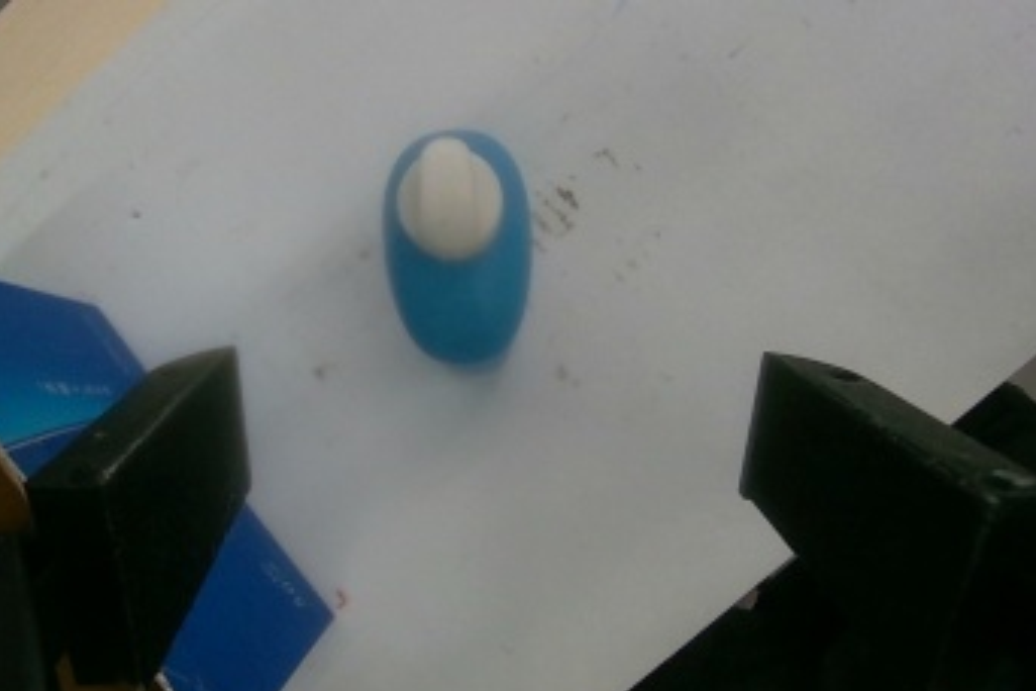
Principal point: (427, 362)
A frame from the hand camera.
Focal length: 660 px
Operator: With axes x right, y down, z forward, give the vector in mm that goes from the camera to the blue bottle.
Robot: (10, -39, 201)
